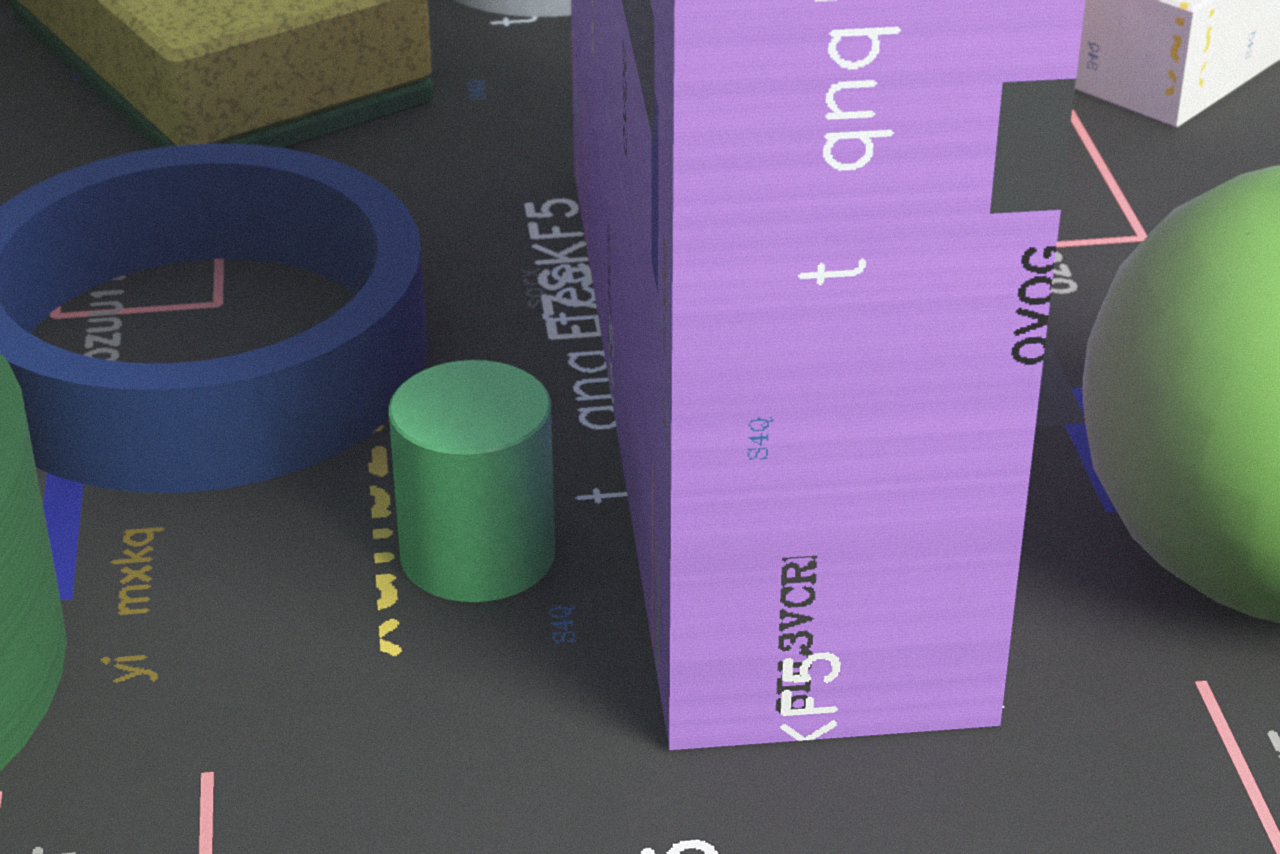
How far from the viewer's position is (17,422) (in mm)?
391

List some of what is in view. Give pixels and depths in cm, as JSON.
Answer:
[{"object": "cylinder", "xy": [473, 480], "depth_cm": 41.1}]

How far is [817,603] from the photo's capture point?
380 millimetres

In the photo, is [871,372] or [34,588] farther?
[34,588]

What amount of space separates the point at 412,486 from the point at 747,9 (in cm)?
13.1

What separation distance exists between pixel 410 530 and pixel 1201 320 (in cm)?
14.2

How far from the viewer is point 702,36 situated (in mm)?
320

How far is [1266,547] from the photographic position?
0.39m

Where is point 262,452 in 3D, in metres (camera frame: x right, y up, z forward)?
(-0.072, -0.005, 0.453)

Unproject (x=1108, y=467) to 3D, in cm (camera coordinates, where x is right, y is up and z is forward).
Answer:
(8.0, -0.7, 40.7)

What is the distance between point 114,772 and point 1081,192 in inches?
10.46

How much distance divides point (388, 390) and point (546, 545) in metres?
0.06

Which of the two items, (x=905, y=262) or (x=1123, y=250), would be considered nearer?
(x=905, y=262)

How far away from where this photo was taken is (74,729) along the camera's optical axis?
40.1 centimetres

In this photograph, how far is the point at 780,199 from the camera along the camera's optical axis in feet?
1.10

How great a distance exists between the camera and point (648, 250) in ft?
1.24

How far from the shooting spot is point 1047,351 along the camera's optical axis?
493mm

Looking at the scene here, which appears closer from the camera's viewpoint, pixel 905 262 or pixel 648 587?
pixel 905 262
